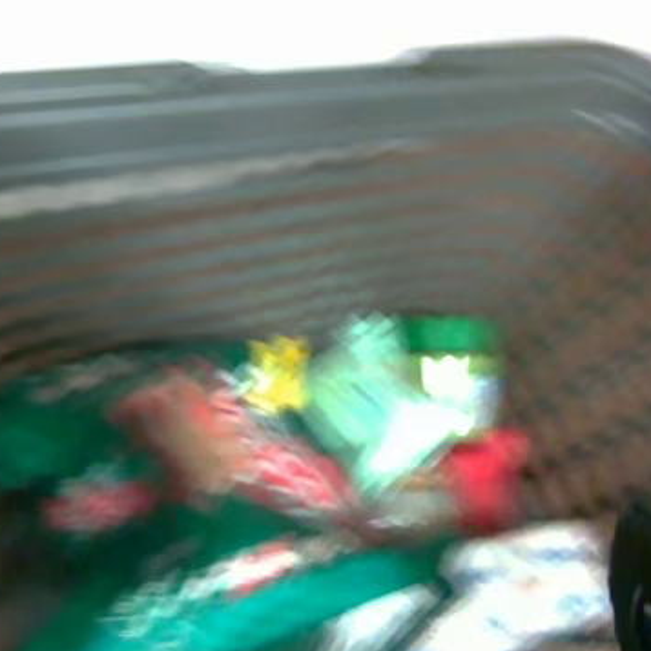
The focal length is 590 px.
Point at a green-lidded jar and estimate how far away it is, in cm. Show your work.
Position in the image: (451, 343)
Endpoints: (449, 316), (461, 436)
Span in pixels = sqrt((461 - 449)^2 + (436 - 316)^2) = 121 px
Actual span: about 8.3 cm
Distance from the camera = focal length * actual span / span in pixels = 590 * 8.3 / 121 = 40.5 cm
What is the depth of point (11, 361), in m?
0.310
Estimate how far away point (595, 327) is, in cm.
36.1
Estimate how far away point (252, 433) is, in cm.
30.9
